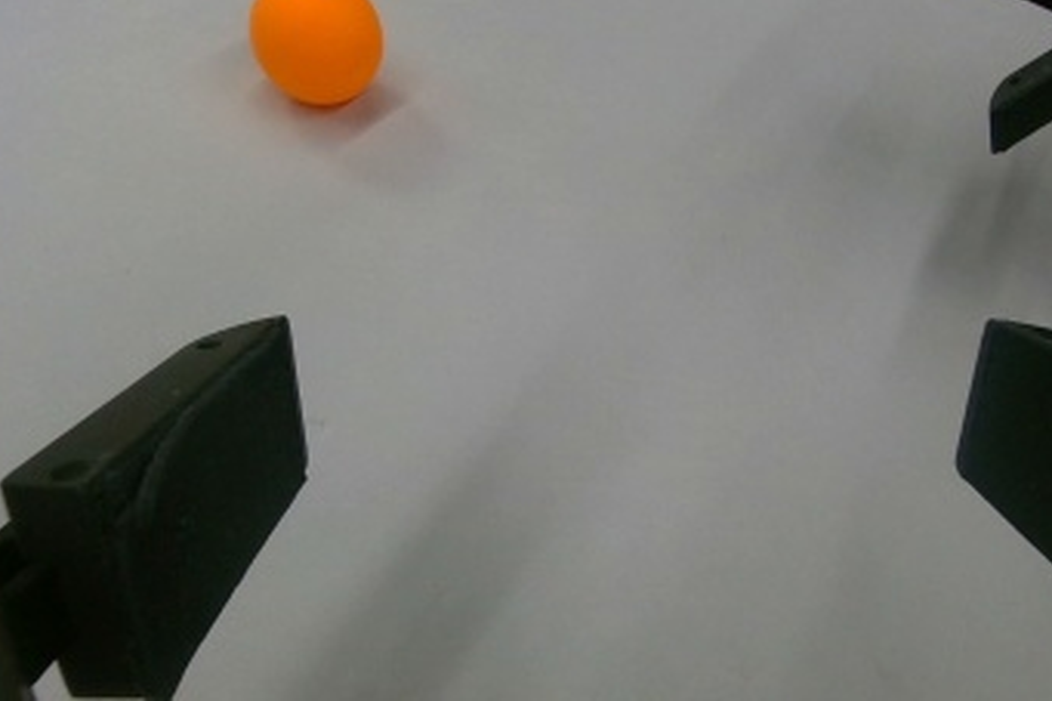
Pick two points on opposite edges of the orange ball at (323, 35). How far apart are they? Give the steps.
Actual span ≈ 3.8 cm
Opposite edges: (251, 35), (381, 35)
Span in the image = 381 - 251 = 130 px
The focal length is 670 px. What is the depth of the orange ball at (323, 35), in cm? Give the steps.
Depth = focal length × actual span / span in the image = 670 × 3.8 / 130 = 19.6 cm
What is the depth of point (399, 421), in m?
0.17
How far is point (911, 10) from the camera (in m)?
0.33
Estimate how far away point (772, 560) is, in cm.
16.6
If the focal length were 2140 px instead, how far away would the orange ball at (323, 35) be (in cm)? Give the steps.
Depth = focal length × actual span / span in the image = 2140 × 3.8 / 130 = 62.6 cm
